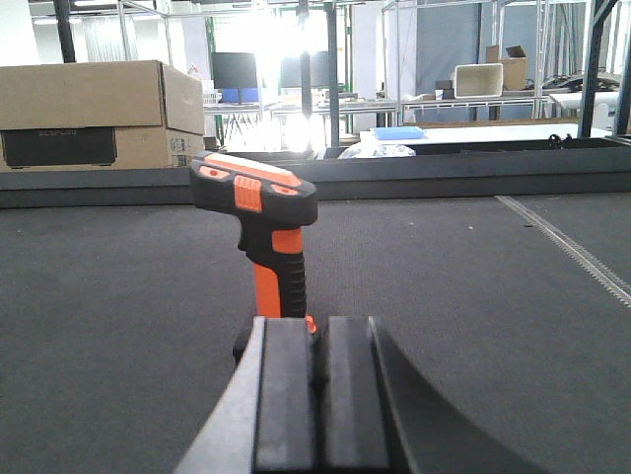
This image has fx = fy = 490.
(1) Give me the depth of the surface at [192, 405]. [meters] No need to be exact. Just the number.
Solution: 0.38
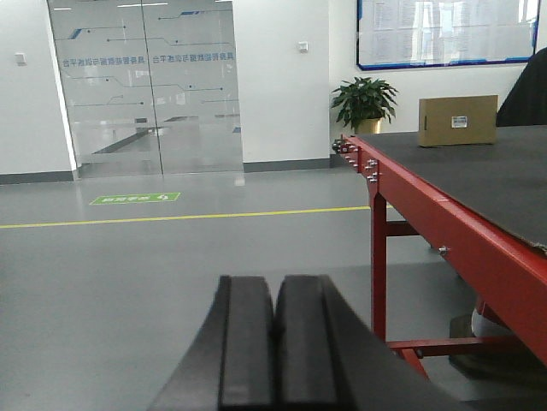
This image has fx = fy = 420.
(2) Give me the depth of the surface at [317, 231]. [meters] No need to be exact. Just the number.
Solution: 2.72
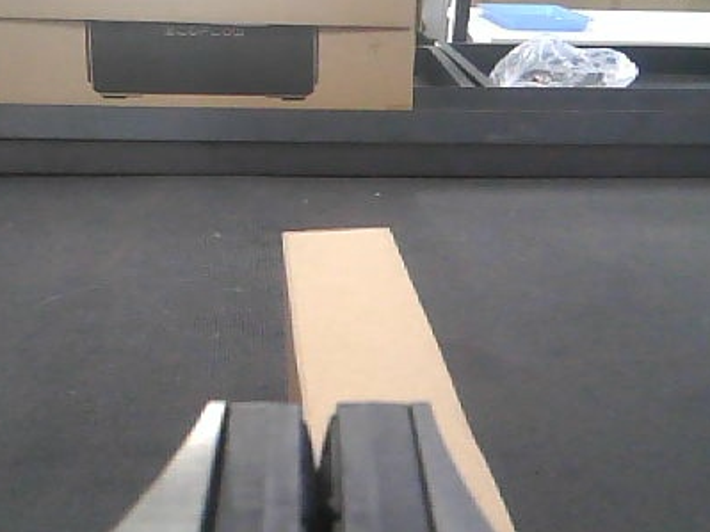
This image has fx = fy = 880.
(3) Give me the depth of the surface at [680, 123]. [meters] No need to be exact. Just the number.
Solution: 1.00
